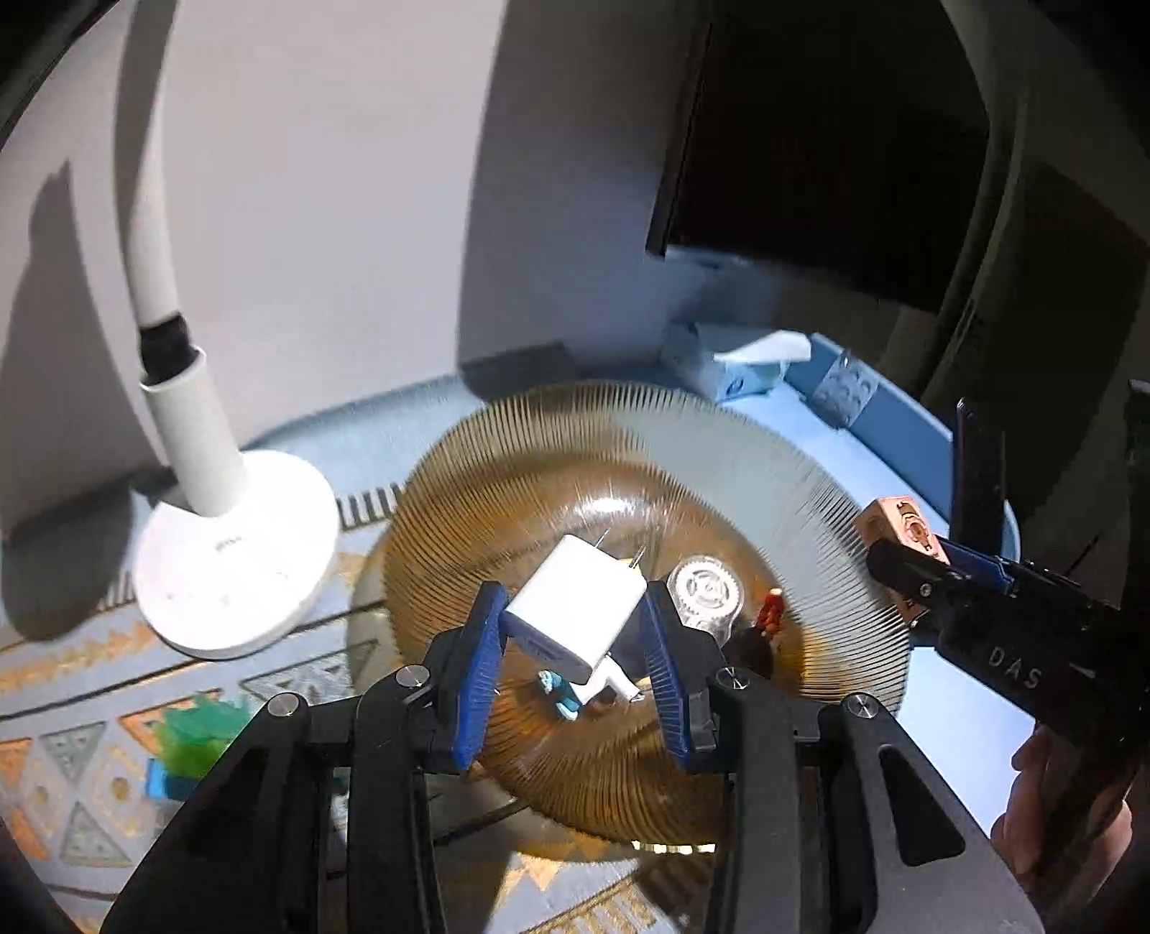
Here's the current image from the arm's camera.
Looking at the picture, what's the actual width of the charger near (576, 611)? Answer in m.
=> 0.026
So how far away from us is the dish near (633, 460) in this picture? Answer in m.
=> 0.318
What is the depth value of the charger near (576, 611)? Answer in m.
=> 0.107
